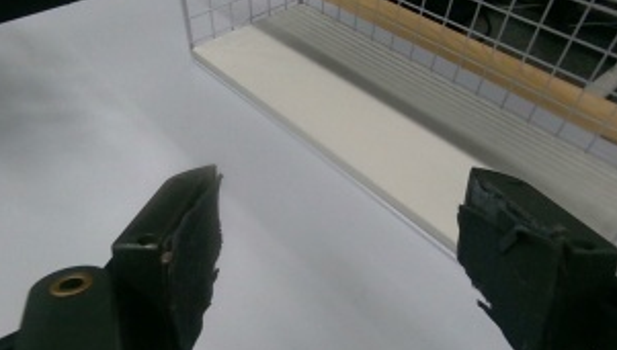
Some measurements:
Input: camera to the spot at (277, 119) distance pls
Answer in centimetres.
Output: approx. 39 centimetres
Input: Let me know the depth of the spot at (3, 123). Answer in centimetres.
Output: approx. 39 centimetres
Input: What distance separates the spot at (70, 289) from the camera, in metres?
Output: approx. 0.07 metres
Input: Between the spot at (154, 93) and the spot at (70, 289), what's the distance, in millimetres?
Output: approx. 388 millimetres
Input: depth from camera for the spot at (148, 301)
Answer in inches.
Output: approx. 3 inches
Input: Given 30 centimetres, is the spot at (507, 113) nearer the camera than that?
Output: no
